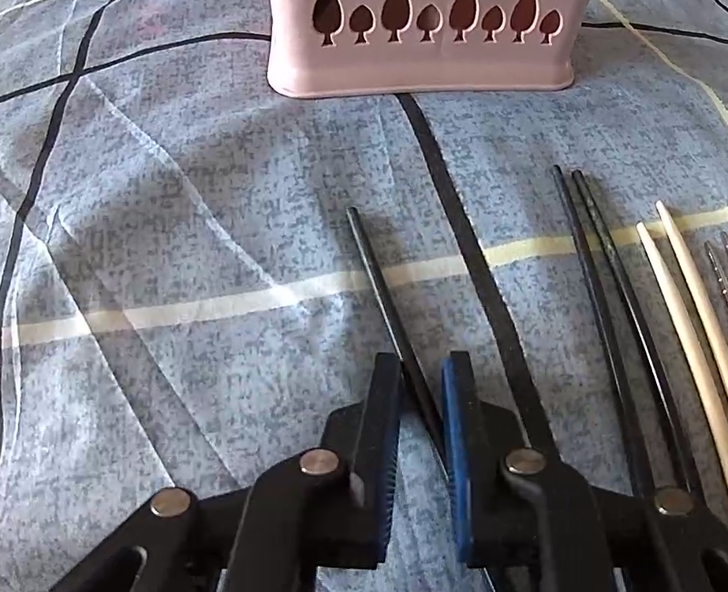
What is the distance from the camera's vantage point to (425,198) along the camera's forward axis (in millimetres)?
160

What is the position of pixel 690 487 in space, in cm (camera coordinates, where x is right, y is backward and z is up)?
(8.9, -10.7, -5.8)

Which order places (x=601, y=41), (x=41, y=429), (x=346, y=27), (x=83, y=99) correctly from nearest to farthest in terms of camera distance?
(x=41, y=429)
(x=346, y=27)
(x=83, y=99)
(x=601, y=41)

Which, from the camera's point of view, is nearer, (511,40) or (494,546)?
(494,546)

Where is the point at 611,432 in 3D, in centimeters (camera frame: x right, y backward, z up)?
(6.7, -11.8, -3.9)

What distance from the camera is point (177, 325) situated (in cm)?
13.4

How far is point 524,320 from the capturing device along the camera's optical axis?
5.37 inches

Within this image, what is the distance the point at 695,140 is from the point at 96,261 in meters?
0.25

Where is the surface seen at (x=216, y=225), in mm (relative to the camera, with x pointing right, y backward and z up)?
(-48, -152, 22)

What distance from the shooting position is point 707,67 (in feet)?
0.71

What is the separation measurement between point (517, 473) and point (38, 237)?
17.0 cm

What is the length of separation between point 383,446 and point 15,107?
0.25 metres

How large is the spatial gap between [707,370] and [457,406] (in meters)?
0.09

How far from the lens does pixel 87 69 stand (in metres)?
0.20

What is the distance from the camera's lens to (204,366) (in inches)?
5.07

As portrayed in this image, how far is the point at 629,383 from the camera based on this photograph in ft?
0.41

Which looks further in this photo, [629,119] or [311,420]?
[629,119]

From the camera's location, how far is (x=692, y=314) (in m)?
0.14

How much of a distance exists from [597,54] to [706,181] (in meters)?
0.10

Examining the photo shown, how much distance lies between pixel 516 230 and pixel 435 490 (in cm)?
8.6

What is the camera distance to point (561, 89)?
0.19 m

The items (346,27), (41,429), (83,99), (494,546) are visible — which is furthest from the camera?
(83,99)
